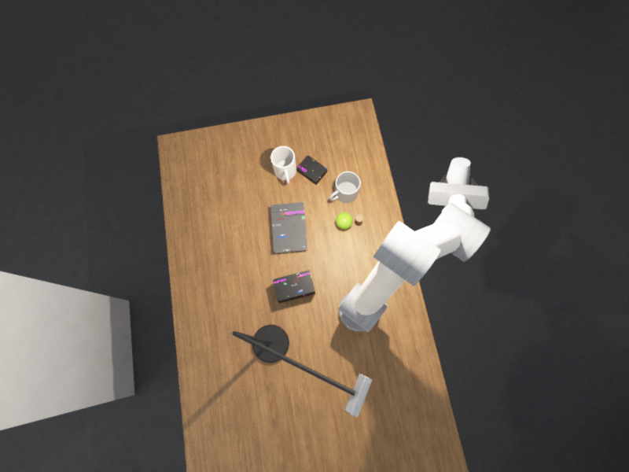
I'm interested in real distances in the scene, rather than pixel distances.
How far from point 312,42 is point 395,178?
1007 mm

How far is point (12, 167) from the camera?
2.25 metres

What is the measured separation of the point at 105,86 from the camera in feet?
7.79

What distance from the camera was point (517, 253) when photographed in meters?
2.06

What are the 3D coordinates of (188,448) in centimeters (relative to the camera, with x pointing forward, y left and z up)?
(128.8, 40.9, -69.0)

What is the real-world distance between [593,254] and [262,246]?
5.684ft

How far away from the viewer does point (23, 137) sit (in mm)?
2296

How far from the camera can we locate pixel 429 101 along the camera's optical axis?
230.5 centimetres

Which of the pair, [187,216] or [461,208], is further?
[187,216]

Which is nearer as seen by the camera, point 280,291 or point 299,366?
point 299,366

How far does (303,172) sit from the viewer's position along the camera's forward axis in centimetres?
150.6

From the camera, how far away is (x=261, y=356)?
4.401 ft

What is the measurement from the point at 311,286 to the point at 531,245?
1.35 meters

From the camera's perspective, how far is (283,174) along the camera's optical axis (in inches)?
58.15

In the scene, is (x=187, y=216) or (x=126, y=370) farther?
(x=126, y=370)

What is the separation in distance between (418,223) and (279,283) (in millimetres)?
1035

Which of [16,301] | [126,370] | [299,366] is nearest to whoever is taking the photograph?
[299,366]

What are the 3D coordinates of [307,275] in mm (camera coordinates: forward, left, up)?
(1363, 26, -136)

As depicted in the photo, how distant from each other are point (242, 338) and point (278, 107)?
163.6 cm

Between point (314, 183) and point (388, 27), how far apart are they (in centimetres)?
149.7

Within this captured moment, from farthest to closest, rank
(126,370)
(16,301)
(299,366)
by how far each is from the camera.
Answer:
(126,370), (16,301), (299,366)

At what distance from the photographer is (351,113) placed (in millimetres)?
1601

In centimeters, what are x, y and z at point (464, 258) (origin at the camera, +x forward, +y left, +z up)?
(99.4, -37.5, -5.6)
